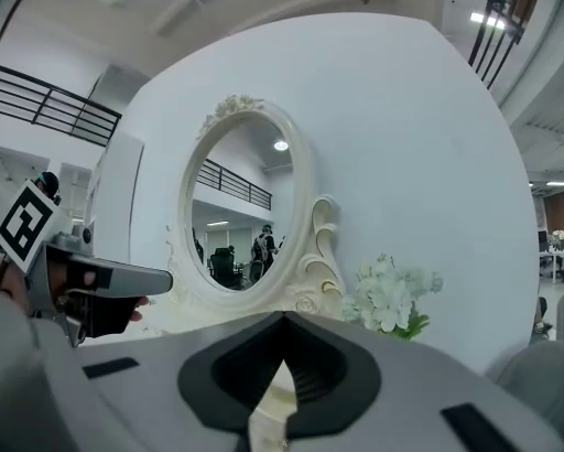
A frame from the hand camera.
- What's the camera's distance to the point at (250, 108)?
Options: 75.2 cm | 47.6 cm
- 47.6 cm
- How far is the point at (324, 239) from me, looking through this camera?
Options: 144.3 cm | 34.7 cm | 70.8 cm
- 34.7 cm
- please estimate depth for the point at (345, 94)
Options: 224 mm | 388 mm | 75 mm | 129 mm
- 388 mm
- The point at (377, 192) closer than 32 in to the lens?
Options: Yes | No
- Yes
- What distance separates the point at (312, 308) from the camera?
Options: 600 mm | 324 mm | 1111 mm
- 324 mm
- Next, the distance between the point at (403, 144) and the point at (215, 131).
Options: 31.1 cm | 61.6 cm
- 61.6 cm
